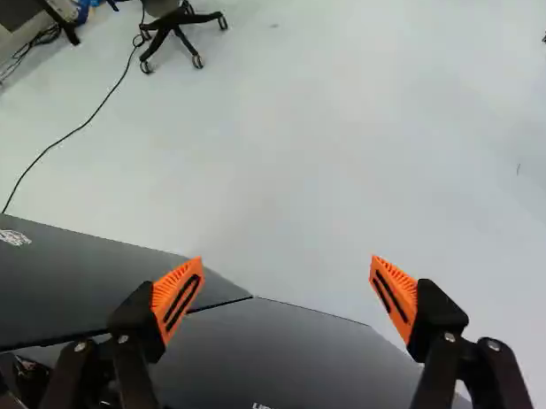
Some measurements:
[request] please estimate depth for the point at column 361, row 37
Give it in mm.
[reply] Close to 1315 millimeters.
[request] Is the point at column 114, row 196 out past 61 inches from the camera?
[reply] Nope
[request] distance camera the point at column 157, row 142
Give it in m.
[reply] Its depth is about 1.293 meters.
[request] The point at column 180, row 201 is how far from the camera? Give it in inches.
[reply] It's 44.3 inches away.
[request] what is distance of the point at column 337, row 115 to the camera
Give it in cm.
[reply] Around 114.1 centimeters.
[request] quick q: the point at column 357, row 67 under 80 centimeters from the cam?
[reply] Nope
